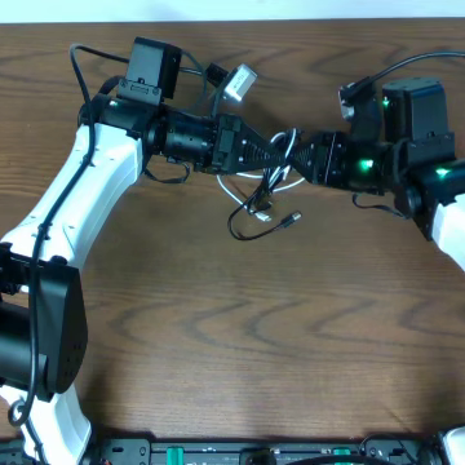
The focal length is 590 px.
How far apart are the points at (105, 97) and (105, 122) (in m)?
0.04
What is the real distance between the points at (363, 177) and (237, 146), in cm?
15.4
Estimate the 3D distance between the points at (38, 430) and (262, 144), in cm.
41.1
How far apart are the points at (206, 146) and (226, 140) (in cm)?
3.1
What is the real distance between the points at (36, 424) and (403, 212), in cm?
42.4
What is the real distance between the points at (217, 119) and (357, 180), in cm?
18.0
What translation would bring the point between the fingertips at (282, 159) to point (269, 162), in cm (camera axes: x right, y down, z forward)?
-1.8, 0.5, -1.2
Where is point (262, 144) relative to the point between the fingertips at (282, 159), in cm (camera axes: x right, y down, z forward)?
-2.6, -1.7, -1.8
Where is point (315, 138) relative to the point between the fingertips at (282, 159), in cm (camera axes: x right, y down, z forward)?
4.1, -2.5, -0.9
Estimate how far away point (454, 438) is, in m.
0.66
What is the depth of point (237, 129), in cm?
68.2
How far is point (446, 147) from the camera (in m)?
0.61
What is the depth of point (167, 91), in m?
0.68
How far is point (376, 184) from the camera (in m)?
0.68
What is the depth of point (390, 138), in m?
0.64
